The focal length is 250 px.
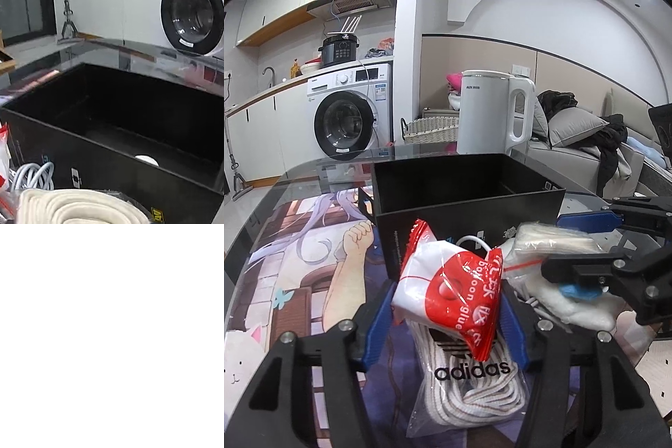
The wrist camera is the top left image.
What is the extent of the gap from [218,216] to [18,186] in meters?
0.164

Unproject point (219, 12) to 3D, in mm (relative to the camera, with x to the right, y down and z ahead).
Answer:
(556, -535, 1132)

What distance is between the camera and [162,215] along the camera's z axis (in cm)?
14.6

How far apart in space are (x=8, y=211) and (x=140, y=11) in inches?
73.00

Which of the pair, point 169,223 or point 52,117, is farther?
point 52,117

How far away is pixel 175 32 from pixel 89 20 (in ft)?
3.563

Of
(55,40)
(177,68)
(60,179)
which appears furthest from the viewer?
(55,40)

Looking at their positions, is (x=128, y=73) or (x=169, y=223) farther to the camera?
(x=128, y=73)

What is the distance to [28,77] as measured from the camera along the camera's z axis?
447 millimetres

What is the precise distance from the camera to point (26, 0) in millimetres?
2162

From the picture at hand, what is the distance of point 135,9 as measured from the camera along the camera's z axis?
1801 millimetres

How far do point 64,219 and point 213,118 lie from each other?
17.6 cm

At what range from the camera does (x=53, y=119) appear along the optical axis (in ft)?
0.813

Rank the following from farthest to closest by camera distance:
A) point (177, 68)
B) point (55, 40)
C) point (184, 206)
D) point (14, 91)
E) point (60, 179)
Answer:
point (55, 40)
point (177, 68)
point (14, 91)
point (60, 179)
point (184, 206)

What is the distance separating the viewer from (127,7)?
1854mm

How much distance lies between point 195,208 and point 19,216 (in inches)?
3.83

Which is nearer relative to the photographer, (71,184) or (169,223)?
(169,223)

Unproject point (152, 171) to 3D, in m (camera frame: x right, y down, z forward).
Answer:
(0.023, 0.033, 0.136)

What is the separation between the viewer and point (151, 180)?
0.139 meters

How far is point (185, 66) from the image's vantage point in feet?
1.697

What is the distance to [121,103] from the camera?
0.897 feet

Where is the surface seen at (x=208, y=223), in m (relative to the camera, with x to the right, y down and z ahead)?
(0.060, 0.063, 0.129)

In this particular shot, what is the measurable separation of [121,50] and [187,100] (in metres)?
0.423
